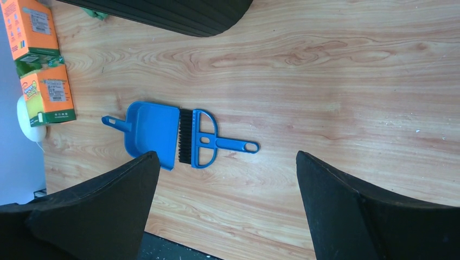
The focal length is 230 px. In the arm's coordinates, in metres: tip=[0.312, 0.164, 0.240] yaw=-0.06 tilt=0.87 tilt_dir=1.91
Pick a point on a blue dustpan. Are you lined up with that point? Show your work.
Blue dustpan: pixel (149, 127)
Where the gripper would land, going straight down: (288, 127)
Error right in the image ≈ -0.278 m
Error up in the image ≈ -0.007 m
Image right, in the arm's axes = (cos(yaw), sin(yaw)) = (cos(-0.06), sin(-0.06)) = (0.998, -0.060)
Image up, in the arm's axes = (-sin(yaw), cos(yaw)) = (0.060, 0.998)
Move = error right · image right + error up · image up = -0.278 · (0.998, -0.060) + (-0.007) · (0.060, 0.998) = (-0.278, 0.010) m
New position = tip + move = (0.312, 0.164) + (-0.278, 0.010) = (0.034, 0.174) m
Length of the move = √((-0.278)² + 0.010²) = 0.278 m
Lined up (within 0.02 m)? 0.278 ≥ 0.02, so no
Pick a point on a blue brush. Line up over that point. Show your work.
Blue brush: pixel (190, 135)
Where the gripper would land, going straight down: (288, 127)
Error right in the image ≈ -0.175 m
Error up in the image ≈ -0.020 m
Image right, in the arm's axes = (cos(yaw), sin(yaw)) = (cos(-0.06), sin(-0.06)) = (0.998, -0.060)
Image up, in the arm's axes = (-sin(yaw), cos(yaw)) = (0.060, 0.998)
Move = error right · image right + error up · image up = -0.175 · (0.998, -0.060) + (-0.020) · (0.060, 0.998) = (-0.176, -0.009) m
New position = tip + move = (0.312, 0.164) + (-0.176, -0.009) = (0.136, 0.155) m
Length of the move = √((-0.176)² + (-0.009)²) = 0.176 m
Already lined up (within 0.02 m)? 0.176 ≥ 0.02, so no
